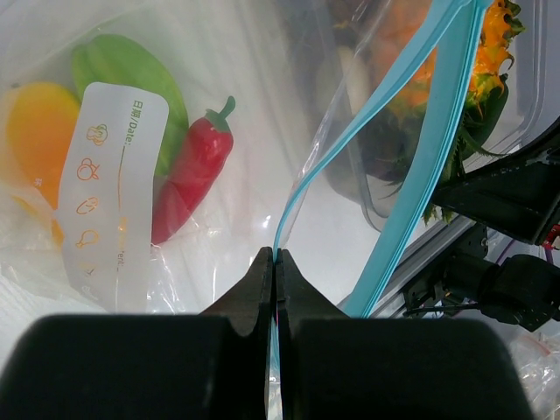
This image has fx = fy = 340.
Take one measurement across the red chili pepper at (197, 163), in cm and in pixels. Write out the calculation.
True span ≈ 14.0 cm
Edge pixels: (158, 244), (231, 97)
Apparent span = √((231 - 158)² + (244 - 97)²) = 164 px
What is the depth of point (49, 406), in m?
0.028
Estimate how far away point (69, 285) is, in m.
0.258
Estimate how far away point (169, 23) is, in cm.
25.8
